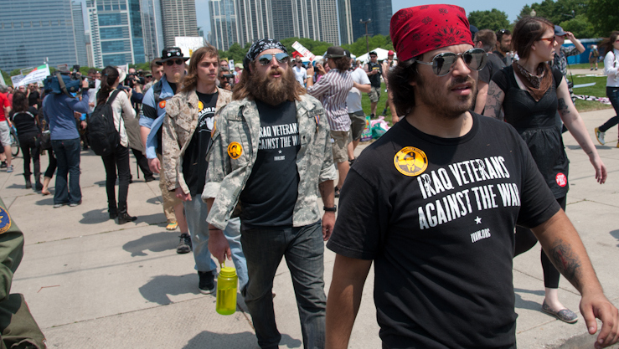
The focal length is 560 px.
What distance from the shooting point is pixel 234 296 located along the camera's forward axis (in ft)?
10.9

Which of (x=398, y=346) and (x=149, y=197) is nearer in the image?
(x=398, y=346)

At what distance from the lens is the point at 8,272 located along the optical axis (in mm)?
1941

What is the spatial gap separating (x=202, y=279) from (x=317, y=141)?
210cm

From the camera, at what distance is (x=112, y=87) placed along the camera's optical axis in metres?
7.65

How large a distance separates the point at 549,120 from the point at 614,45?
7.29m

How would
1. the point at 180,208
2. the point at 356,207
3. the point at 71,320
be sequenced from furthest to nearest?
the point at 180,208 > the point at 71,320 > the point at 356,207

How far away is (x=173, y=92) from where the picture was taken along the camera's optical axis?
5.41m

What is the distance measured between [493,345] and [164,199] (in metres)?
5.54

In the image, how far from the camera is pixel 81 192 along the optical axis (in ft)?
31.2

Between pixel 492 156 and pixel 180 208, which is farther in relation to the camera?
pixel 180 208

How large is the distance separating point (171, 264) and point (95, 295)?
2.85 feet

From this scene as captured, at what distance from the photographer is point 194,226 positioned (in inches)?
184

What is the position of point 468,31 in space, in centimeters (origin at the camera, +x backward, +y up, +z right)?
(-177, 46, 51)

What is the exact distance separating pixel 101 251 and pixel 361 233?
17.6 ft

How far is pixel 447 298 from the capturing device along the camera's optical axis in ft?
5.53

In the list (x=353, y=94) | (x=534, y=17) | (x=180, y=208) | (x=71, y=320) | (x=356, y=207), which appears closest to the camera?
(x=356, y=207)

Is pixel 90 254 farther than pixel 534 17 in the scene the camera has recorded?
Yes

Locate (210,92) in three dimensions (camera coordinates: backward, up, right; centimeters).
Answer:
(-466, 67, -81)

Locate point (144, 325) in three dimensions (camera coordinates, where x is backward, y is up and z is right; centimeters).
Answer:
(-433, -115, -126)

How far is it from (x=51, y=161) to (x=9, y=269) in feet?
28.3

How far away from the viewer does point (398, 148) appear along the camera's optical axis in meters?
1.76

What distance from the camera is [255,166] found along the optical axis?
10.7 feet
